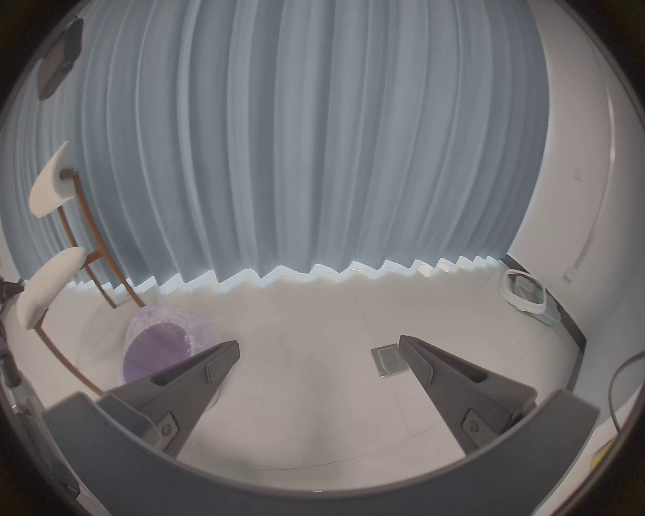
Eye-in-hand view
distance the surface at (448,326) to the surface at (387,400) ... 16.9 inches
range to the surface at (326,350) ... 22.0 inches
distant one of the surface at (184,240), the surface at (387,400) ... The surface at (184,240)
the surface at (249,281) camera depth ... 32.4 inches
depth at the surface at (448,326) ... 24.5 inches
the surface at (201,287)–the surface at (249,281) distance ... 10.0 inches
